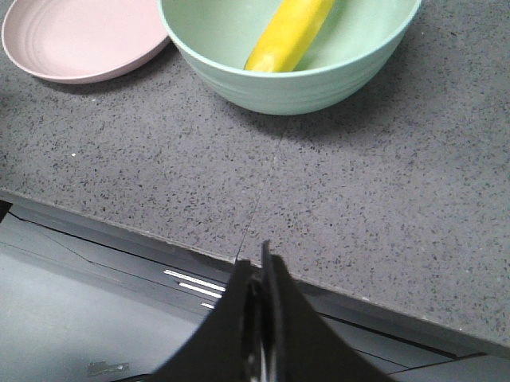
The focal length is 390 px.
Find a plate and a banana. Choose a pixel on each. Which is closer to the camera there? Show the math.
Plate: pixel (68, 41), depth ~ 42.5 cm
Banana: pixel (285, 40), depth ~ 32.5 cm
Depths: 32.5 < 42.5
Answer: banana
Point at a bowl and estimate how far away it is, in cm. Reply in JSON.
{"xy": [215, 33], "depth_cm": 36.3}
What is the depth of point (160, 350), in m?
1.080
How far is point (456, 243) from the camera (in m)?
0.285
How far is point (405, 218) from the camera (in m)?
0.297
